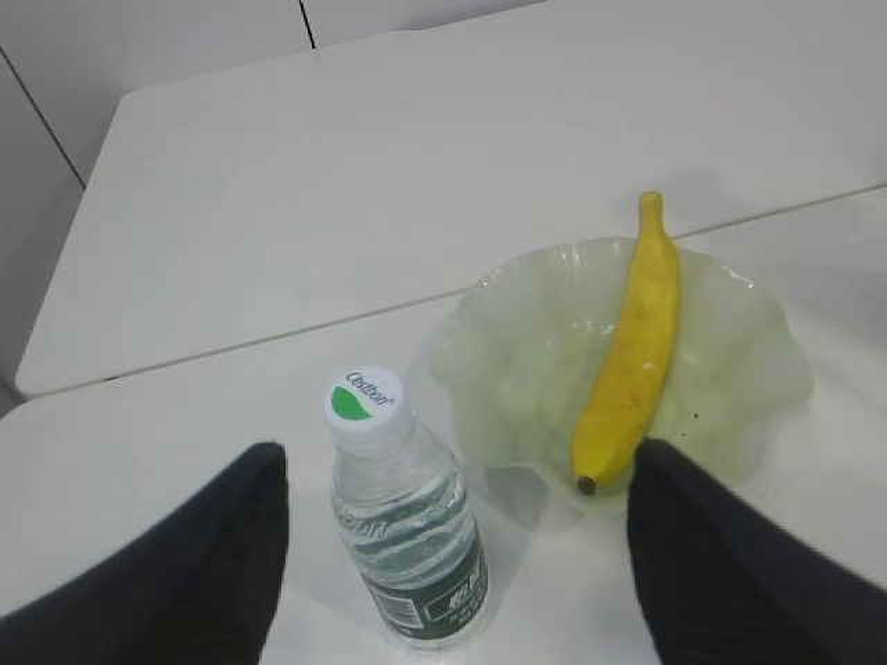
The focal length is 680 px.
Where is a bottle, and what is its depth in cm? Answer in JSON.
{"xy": [409, 534], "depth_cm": 27.7}
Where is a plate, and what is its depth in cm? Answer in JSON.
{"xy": [756, 353], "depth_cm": 41.7}
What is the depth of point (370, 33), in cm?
99.6
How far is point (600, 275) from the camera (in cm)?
48.9
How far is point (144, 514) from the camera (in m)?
0.445
